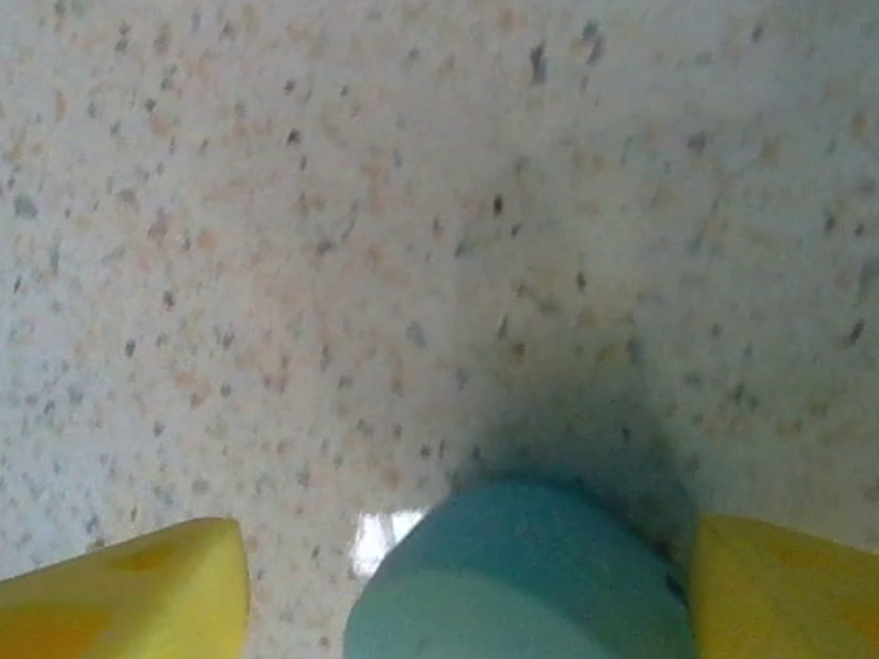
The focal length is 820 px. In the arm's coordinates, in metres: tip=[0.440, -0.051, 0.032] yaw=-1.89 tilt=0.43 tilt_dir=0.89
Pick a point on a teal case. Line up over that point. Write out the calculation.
Teal case: at (526, 633)
Where the gripper would land: (468, 554)
Error right in the image ≈ 0.008 m
Error up in the image ≈ -0.005 m
Image right, in the arm's axes = (cos(yaw), sin(yaw)) = (cos(-1.89), sin(-1.89)) = (-0.314, -0.949)
Image up, in the arm's axes = (-sin(yaw), cos(yaw)) = (0.949, -0.314)
Move = error right × image right + error up × image up = 0.008 × (-0.314, -0.949) + (-0.005) × (0.949, -0.314) = (-0.007, -0.006) m
Target = tip + move = (0.440, -0.051) + (-0.007, -0.006) = (0.433, -0.057) m
Distance to move = √((-0.007)² + (-0.006)²) = 0.009 m
Already lined up (within 0.02 m)? 0.009 < 0.02, so yes
